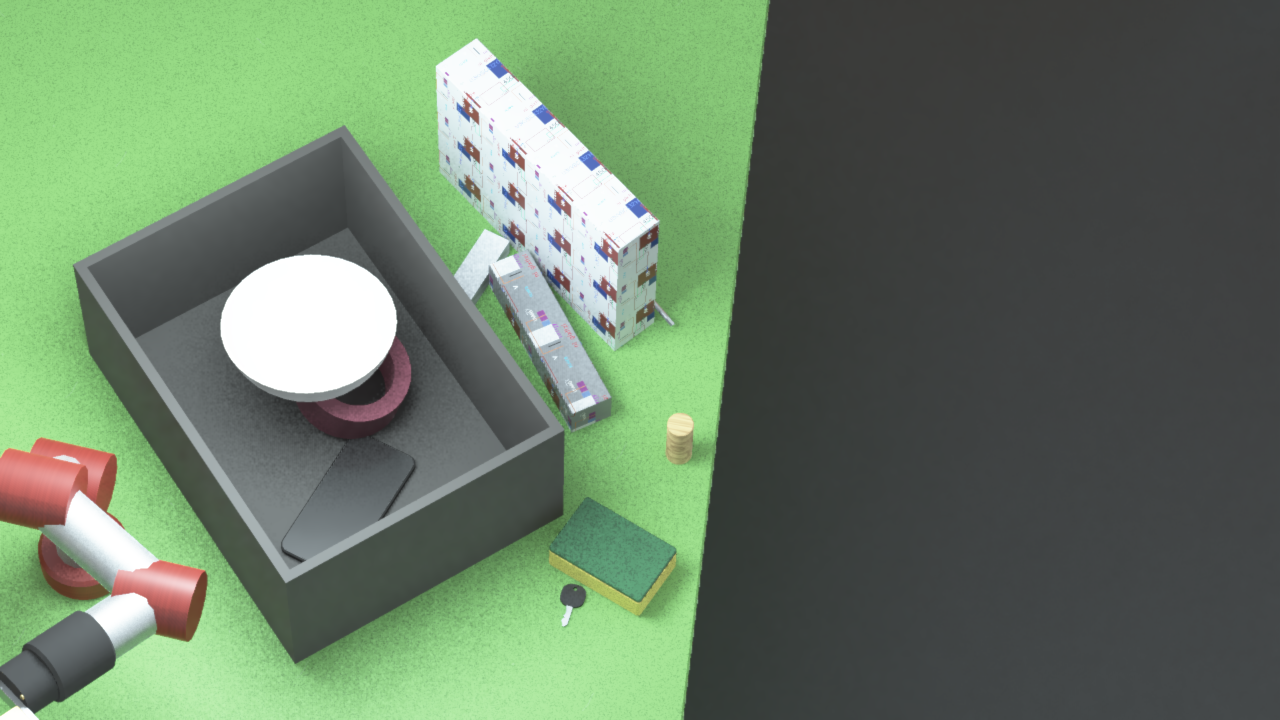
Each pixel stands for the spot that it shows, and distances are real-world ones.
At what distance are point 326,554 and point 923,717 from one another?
1032mm

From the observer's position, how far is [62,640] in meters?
3.521

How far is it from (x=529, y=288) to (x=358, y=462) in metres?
0.247

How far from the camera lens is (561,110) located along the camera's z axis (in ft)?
13.529

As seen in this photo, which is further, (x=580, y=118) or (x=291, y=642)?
(x=580, y=118)

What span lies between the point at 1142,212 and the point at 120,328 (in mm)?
1511

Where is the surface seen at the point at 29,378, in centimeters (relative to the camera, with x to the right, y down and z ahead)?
(-60.0, 1.8, 395.1)

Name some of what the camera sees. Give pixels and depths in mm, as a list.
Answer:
- cylinder (679, 438): 3874 mm
- bowl (308, 327): 3887 mm

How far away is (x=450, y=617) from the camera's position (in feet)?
12.570

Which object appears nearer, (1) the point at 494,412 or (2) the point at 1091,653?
(1) the point at 494,412

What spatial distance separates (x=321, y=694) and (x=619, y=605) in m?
0.297

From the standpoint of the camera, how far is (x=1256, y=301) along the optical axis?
15.619 feet

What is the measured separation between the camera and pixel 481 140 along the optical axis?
12.912 feet

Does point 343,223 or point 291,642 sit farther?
point 343,223

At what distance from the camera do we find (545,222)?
392.7 centimetres

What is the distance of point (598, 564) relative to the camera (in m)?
3.824

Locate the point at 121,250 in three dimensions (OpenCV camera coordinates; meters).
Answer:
(-0.494, -0.104, 3.830)

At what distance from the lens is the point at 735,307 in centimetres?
473.9
